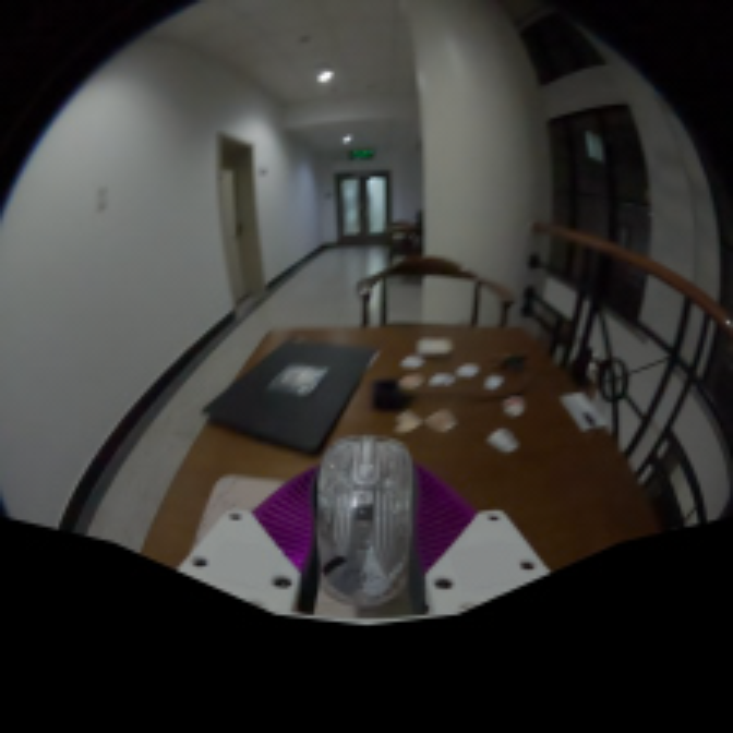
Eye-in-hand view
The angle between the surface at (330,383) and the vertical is 87°.
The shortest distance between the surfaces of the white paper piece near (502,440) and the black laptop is 22.9 cm.
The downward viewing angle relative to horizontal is 32°.
